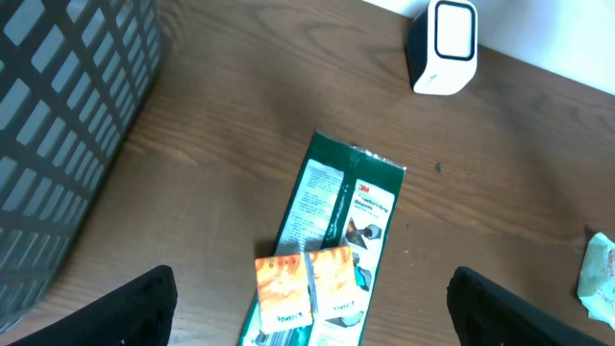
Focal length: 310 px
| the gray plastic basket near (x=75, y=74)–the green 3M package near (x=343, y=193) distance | 304 mm. |
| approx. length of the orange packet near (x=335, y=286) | 75 mm. |
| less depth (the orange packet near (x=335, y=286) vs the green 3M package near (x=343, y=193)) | The orange packet. |
